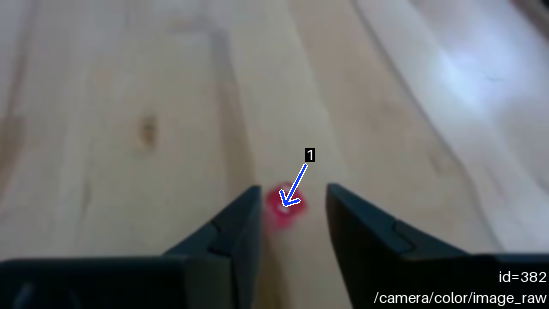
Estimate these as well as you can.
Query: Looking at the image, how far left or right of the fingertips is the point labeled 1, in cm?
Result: 0.5 centimetres to the left
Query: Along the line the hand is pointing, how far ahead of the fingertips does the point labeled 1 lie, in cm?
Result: ~0.8 centimetres
